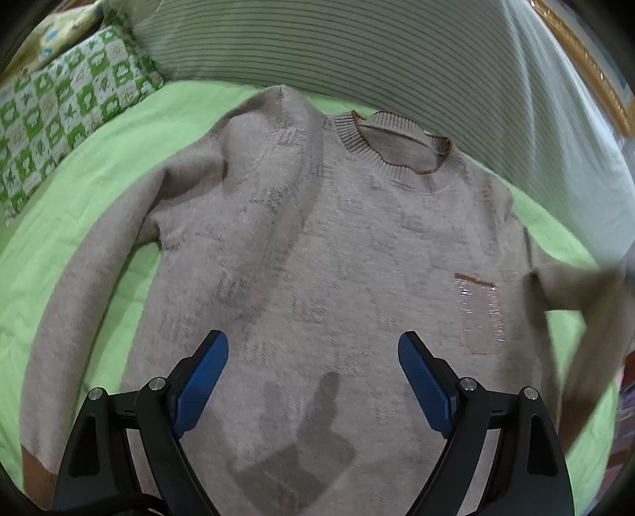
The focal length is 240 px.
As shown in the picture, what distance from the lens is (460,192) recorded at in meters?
0.286

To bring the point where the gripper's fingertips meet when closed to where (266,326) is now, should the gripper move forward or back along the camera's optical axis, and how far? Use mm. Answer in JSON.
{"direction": "forward", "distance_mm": 45}

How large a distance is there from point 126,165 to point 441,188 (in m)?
0.420

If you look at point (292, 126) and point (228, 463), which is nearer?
point (228, 463)

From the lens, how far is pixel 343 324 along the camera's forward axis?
0.189 metres

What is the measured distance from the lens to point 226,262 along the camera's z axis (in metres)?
0.165

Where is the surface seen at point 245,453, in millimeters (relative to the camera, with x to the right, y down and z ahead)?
(-48, 130, 127)

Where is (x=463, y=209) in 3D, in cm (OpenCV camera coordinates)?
(19.9, -7.4, 27.8)

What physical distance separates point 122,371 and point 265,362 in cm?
12.4

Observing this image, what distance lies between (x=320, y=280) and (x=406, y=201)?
15.3cm

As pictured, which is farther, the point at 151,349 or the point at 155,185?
the point at 155,185

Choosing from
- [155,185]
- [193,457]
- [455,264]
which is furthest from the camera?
[455,264]

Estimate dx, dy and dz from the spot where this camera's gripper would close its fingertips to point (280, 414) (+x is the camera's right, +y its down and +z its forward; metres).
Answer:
(-0.023, 0.070, 0.016)

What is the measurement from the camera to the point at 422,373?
0.083 m

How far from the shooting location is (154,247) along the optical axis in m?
0.189

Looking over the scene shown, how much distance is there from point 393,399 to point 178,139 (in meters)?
0.364

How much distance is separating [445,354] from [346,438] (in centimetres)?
12.0

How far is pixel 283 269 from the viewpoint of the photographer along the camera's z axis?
0.198 m

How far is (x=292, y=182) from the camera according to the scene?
21.6 cm

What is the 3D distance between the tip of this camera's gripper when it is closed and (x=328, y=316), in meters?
0.061

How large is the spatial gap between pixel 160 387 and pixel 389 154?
328 mm

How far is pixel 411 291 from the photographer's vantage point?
221mm

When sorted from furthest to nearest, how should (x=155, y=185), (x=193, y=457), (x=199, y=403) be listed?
(x=155, y=185), (x=193, y=457), (x=199, y=403)

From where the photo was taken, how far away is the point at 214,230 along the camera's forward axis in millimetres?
175

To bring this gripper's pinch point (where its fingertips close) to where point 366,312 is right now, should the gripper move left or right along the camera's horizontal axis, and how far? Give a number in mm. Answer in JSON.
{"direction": "right", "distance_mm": 44}

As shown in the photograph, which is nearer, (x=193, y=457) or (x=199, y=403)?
(x=199, y=403)

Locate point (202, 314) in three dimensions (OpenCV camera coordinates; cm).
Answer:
(-7.2, 3.2, 14.4)
